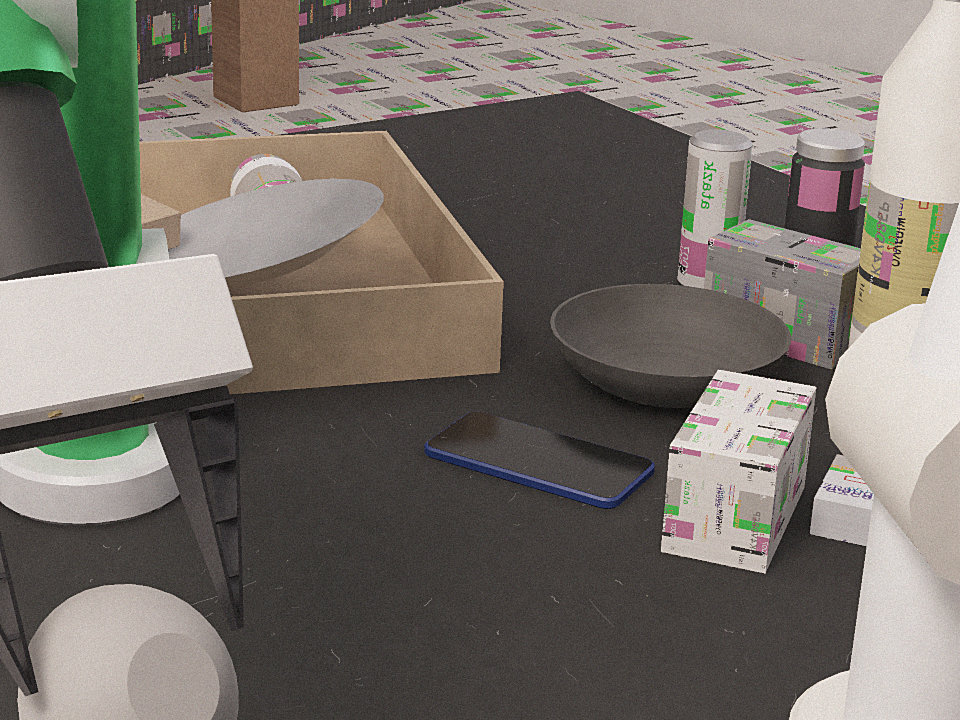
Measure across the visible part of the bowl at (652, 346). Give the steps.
Real size ≈ 17.6 cm
Edge pixels: (559, 346), (788, 346)
Size in the image = 788 − 559 = 229 px
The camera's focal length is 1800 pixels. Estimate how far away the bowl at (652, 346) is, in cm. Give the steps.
Distance from the camera = focal length × real size / size in the image = 1800 × 17.6 / 229 = 138.3 cm
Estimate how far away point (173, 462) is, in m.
0.677
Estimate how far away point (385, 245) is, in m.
1.628
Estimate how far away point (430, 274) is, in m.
1.555
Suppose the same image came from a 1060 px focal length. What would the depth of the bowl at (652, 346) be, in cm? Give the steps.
Distance from the camera = focal length × real size / size in the image = 1060 × 17.6 / 229 = 81.5 cm
